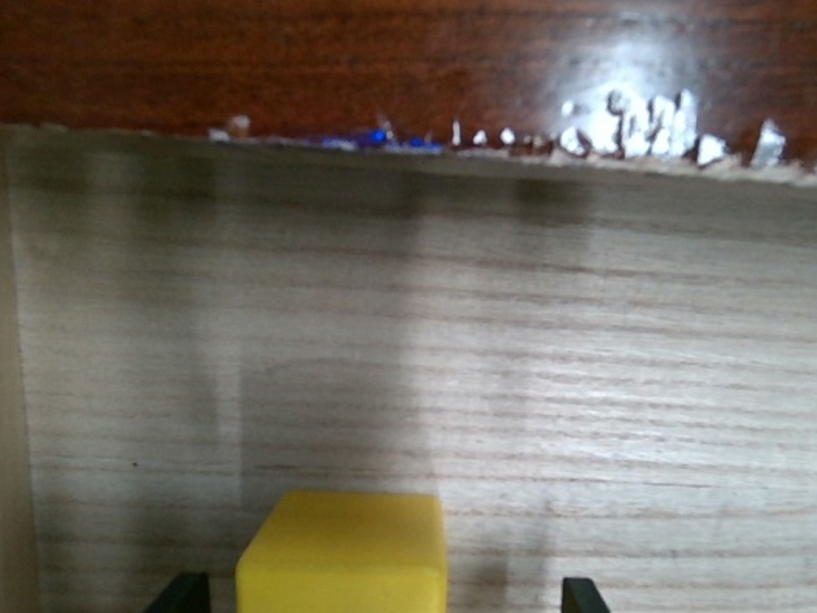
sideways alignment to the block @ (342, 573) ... 0.010 metres to the left
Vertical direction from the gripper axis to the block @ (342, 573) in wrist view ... up
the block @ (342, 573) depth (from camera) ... 0.138 metres
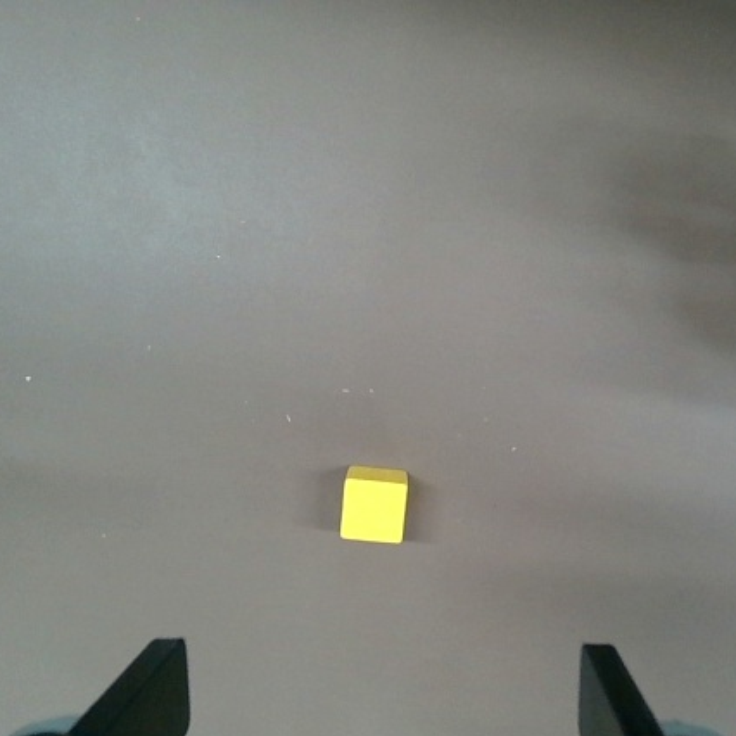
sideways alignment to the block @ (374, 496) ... 0.034 metres to the left
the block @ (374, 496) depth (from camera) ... 0.534 metres
